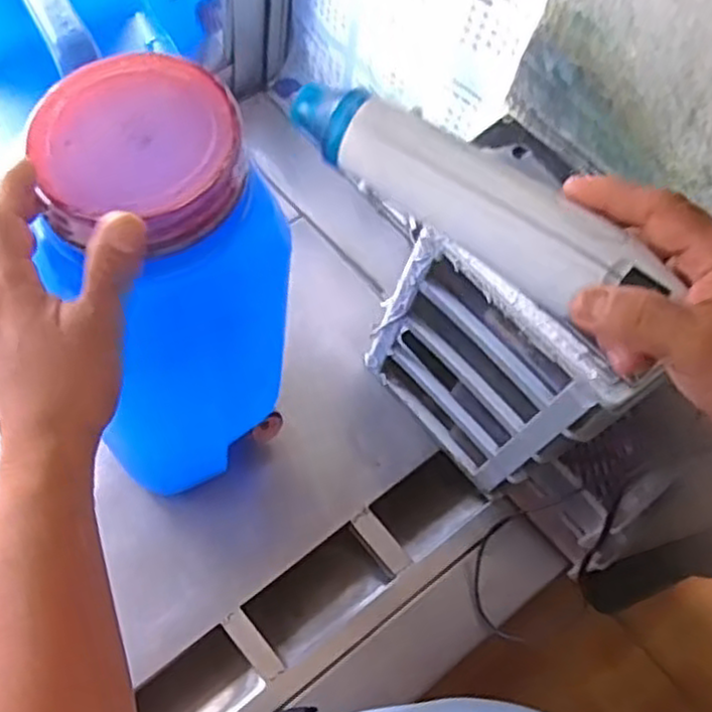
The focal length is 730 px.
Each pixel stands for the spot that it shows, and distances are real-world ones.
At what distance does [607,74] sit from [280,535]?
49.7 centimetres

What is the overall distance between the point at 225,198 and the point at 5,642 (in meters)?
0.257

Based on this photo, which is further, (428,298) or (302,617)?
(302,617)

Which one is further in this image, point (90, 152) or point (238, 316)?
point (238, 316)

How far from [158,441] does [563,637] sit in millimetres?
1019

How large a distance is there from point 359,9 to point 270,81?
0.684ft

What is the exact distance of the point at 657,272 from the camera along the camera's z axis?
1.184 feet

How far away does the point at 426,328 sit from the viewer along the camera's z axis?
0.724m

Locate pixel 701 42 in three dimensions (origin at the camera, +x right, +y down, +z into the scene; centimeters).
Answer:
(22.9, -20.6, 57.8)

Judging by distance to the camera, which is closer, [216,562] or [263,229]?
[263,229]

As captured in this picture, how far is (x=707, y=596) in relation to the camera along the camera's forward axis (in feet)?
4.936

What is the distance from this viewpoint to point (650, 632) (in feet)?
5.170

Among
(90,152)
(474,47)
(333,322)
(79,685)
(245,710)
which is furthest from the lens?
(333,322)

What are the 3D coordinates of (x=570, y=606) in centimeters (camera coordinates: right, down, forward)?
(39.8, 47.3, 137.7)

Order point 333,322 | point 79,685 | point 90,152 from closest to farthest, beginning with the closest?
point 79,685 < point 90,152 < point 333,322

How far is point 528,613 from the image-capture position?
4.465ft

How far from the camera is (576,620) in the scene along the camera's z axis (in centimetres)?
137.1

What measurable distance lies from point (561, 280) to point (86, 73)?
28.6 centimetres

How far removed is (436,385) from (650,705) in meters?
0.954

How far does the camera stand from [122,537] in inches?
28.16

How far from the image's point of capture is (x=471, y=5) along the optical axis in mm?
749

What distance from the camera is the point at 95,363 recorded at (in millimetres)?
330

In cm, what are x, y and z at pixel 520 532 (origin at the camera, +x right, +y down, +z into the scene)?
(17.2, 19.0, 78.6)
